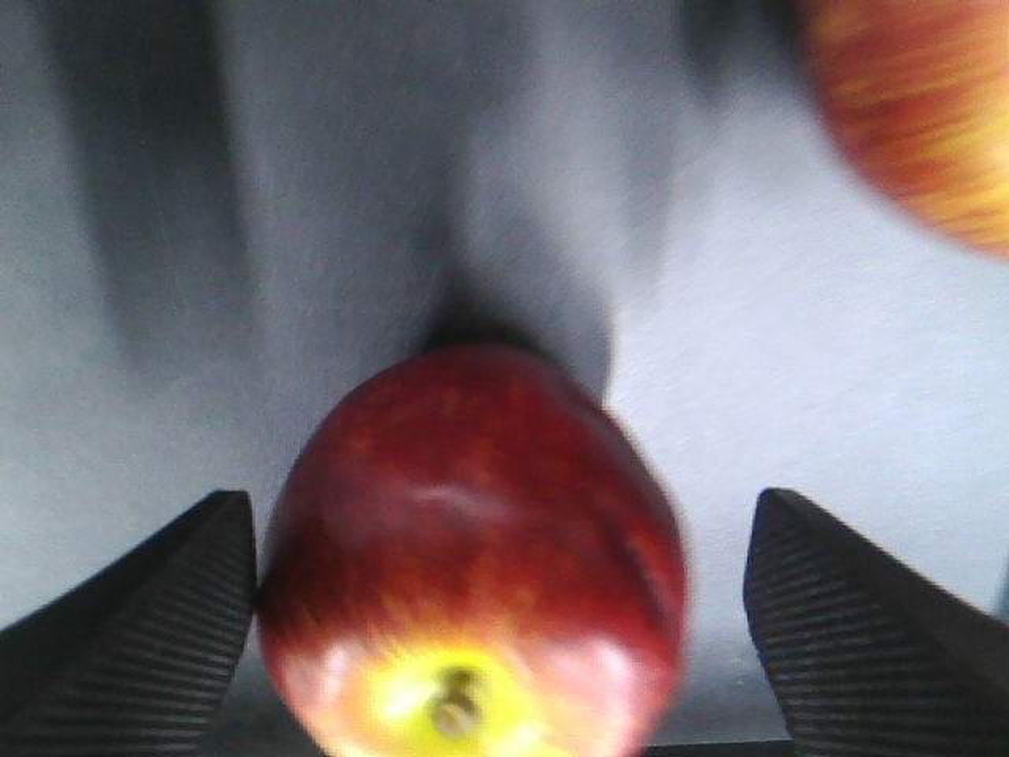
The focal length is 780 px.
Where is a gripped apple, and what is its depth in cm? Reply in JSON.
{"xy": [470, 595], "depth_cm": 10.6}
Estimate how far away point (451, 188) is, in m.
0.161
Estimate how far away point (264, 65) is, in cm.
14.9
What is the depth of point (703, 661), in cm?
22.6
